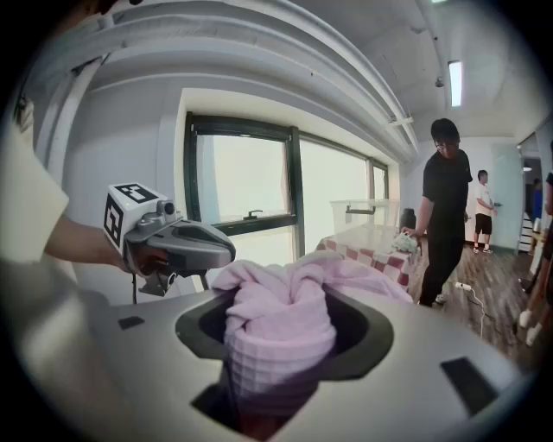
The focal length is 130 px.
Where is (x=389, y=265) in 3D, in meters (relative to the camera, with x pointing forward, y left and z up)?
(0.573, -0.618, -0.255)

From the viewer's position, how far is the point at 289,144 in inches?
43.74

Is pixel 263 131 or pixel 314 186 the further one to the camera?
pixel 314 186

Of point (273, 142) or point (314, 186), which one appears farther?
point (314, 186)

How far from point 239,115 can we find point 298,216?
1010 millimetres

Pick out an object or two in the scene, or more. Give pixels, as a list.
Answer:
- cloth [282, 323]

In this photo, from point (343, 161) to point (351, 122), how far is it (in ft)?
1.816

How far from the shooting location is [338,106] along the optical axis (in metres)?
0.986

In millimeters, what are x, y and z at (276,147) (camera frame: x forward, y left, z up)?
(1096, 17, 659)

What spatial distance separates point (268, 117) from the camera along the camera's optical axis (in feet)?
3.050

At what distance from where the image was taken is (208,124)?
782mm

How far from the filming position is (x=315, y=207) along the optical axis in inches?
55.80

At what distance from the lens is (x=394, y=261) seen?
550 millimetres

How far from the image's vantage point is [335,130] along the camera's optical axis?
44.90 inches

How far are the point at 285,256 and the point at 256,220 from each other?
19.72 inches

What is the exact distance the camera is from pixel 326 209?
1.506 metres

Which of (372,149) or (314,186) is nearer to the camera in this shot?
(314,186)

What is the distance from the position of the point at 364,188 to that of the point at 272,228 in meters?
1.827
